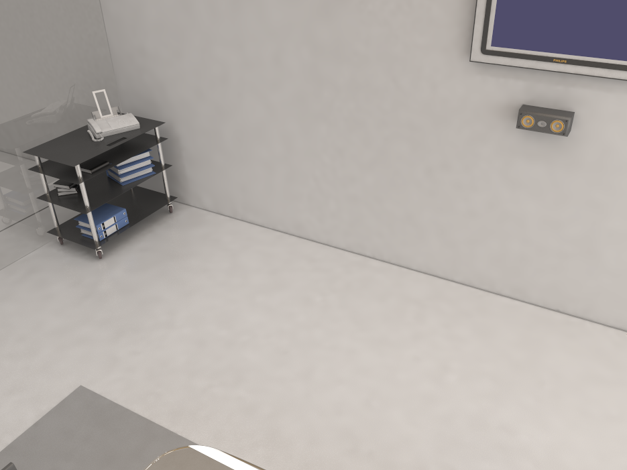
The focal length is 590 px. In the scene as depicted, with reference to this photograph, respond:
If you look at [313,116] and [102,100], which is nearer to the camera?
[313,116]

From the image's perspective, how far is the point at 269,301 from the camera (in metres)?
4.32

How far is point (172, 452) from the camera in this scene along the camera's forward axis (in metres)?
2.34

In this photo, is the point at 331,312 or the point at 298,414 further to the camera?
the point at 331,312

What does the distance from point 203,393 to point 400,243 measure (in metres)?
1.87

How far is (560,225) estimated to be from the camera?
3.84 m

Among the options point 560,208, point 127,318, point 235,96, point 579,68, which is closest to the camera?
point 579,68

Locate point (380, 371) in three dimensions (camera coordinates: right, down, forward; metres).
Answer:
(0.42, 0.85, 3.70)

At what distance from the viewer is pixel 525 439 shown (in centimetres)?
323

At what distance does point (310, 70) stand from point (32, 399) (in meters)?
2.80

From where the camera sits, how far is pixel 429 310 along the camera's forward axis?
13.7ft

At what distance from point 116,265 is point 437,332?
8.39 feet

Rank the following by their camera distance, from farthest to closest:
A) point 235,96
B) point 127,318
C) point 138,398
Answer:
point 235,96 > point 127,318 > point 138,398

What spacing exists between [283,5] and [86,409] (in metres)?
2.90

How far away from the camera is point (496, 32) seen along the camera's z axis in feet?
11.2

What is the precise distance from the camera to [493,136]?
3.78 meters

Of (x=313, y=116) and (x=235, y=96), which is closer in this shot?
(x=313, y=116)

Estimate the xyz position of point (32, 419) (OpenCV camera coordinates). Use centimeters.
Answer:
(-162, 106, 344)

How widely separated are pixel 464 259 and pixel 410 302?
1.69 ft

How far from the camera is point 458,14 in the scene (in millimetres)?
3540

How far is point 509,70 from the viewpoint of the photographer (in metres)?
3.54

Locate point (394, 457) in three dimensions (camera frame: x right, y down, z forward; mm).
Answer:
(430, 1180, 3155)

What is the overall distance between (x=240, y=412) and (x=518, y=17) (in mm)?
2745
